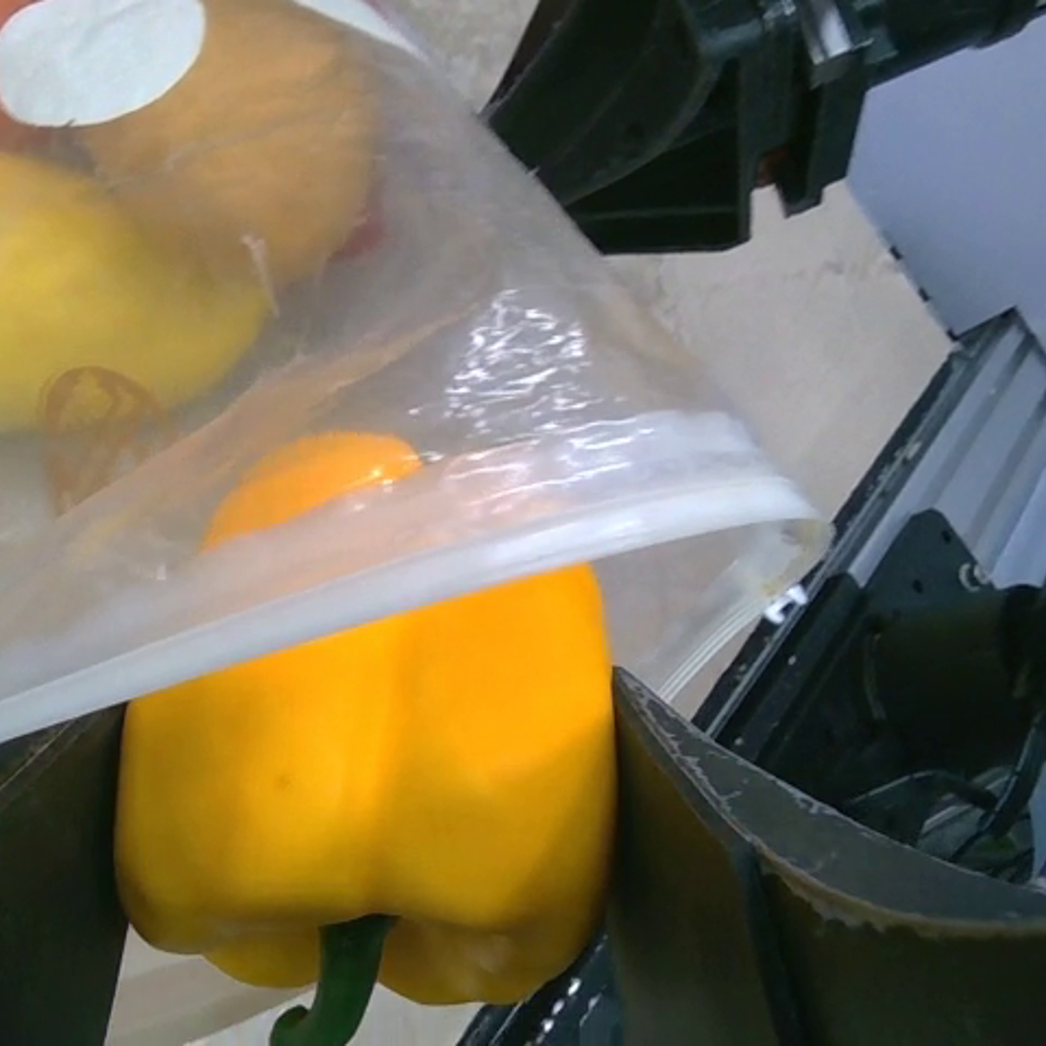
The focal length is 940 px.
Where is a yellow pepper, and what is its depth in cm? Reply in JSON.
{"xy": [367, 807], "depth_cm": 10.2}
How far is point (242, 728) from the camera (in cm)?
10.3
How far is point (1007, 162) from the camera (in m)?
0.509
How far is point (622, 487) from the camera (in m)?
0.109
